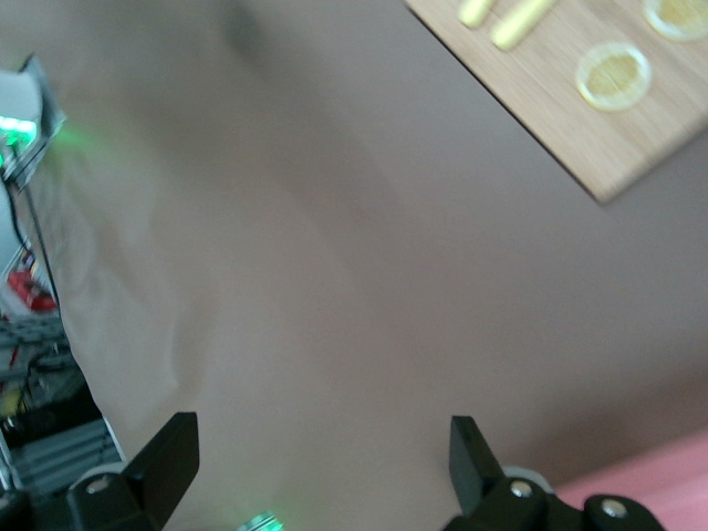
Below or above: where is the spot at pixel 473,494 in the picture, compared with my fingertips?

below

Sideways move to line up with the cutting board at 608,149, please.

26.1cm right

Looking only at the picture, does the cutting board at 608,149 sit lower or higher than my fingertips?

higher

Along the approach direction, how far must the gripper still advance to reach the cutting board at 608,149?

about 26.9cm

